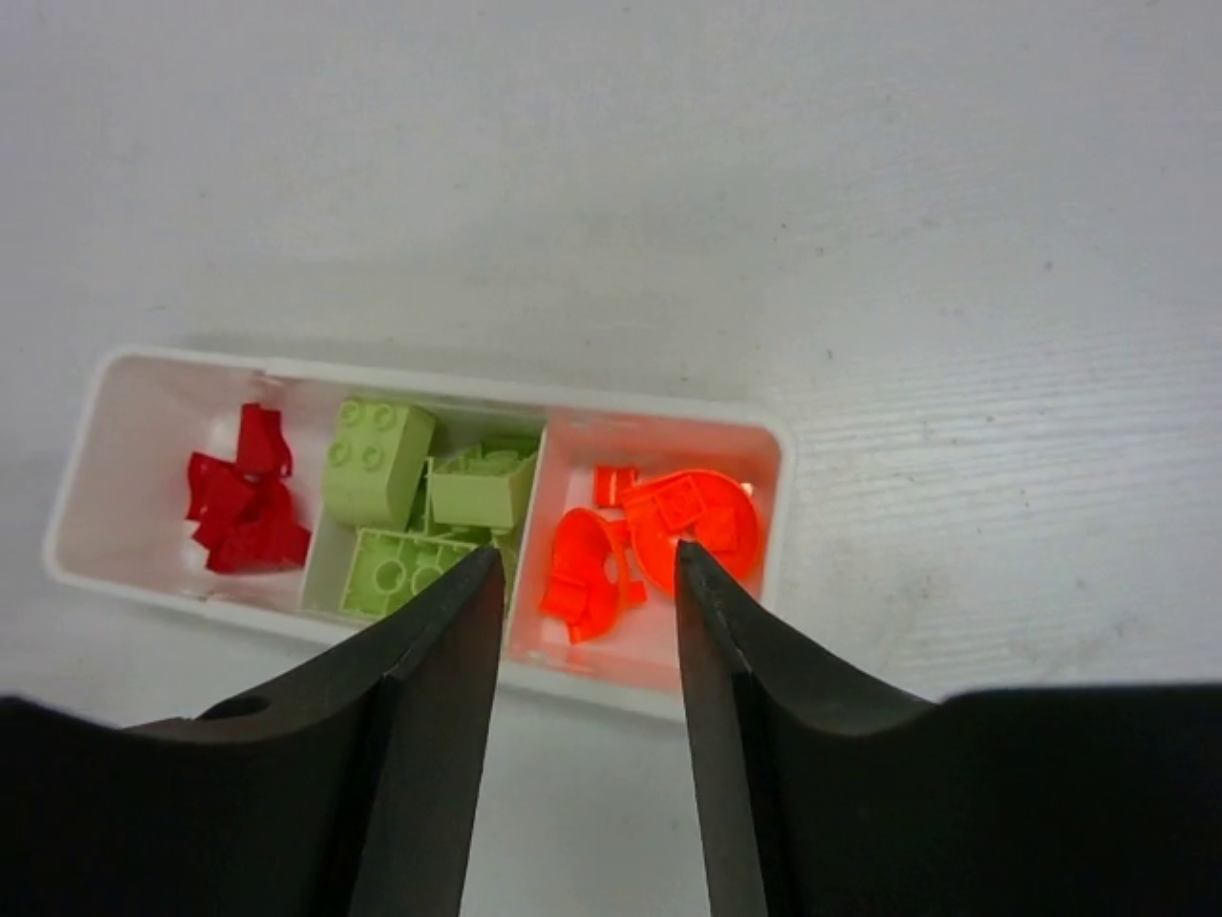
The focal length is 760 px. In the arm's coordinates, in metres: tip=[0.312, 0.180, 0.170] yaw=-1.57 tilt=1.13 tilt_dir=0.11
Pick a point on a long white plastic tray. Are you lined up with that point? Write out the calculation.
Long white plastic tray: at (163, 405)
Going straight down, the gripper lands at: (696, 605)
Offset right in the picture ≈ -0.231 m
Offset up in the picture ≈ 0.090 m
Picture right, in the arm's axes = (cos(yaw), sin(yaw)) = (cos(-1.57), sin(-1.57)) = (0.001, -1.000)
Picture up, in the arm's axes = (-sin(yaw), cos(yaw)) = (1.000, 0.001)
Move = offset right × picture right + offset up × picture up = -0.231 × (0.001, -1.000) + 0.090 × (1.000, 0.001) = (0.090, 0.231) m
Target = tip + move = (0.312, 0.180) + (0.090, 0.231) = (0.402, 0.411) m
Distance to move = √(0.090² + 0.231²) = 0.248 m
Lined up (within 0.02 m)? 0.248 ≥ 0.02, so no
